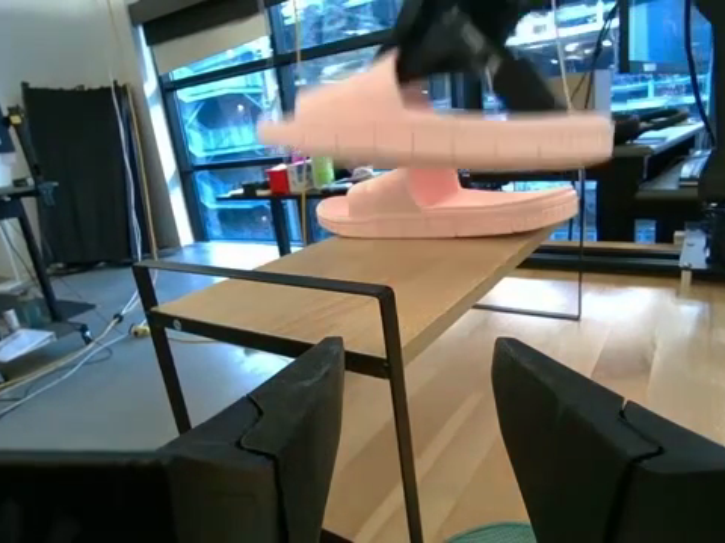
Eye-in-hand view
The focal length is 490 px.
the point at (330, 412) depth estimate - 0.071 meters
the point at (586, 144) camera range - 0.281 meters
the point at (330, 412) to the point at (197, 254) straight line - 4.111 meters
the point at (379, 385) camera depth - 0.503 meters
deeper object, the point at (615, 208) vs the point at (197, 254) - the point at (197, 254)
3D distance between the point at (681, 142) and the point at (615, 208) - 0.286 meters
